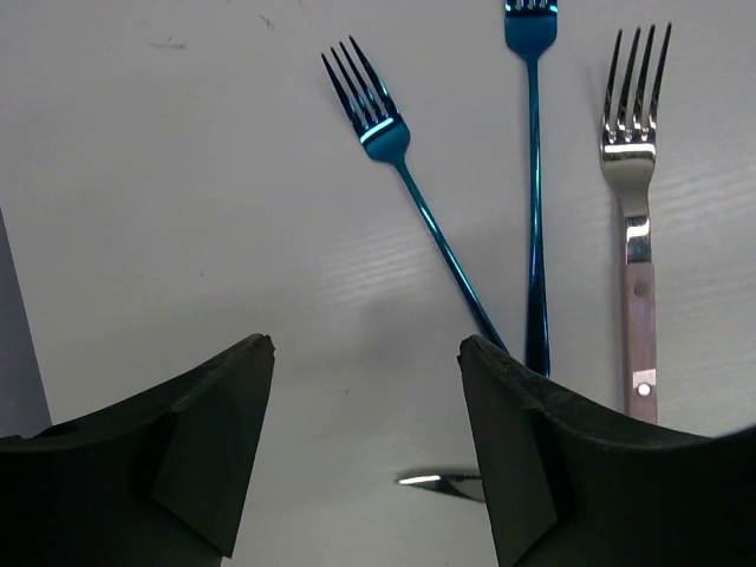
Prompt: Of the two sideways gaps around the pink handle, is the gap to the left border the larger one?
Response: Yes

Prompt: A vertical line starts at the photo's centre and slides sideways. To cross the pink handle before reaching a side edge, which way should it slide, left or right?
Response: Right

